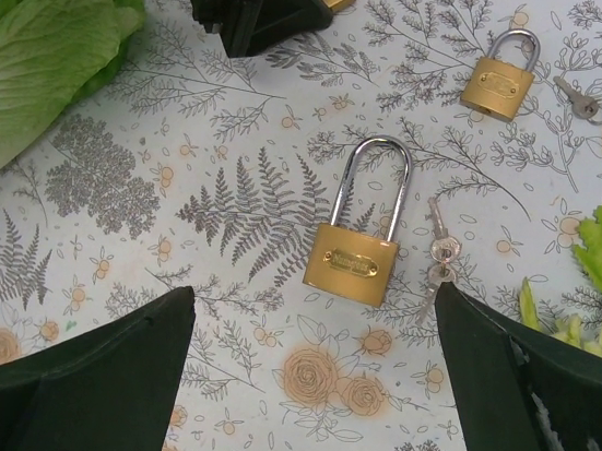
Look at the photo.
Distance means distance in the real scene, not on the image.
Going straight from the spot at pixel (520,167) to the spot at pixel (70,449) covers 282 mm.
The camera is separated from the spot at pixel (184,113) by 354 mm.
Along the camera's viewing axis, the spot at pixel (562,28) is 273 mm out.
The camera sees the spot at pixel (215,24) at a depth of 273 mm.
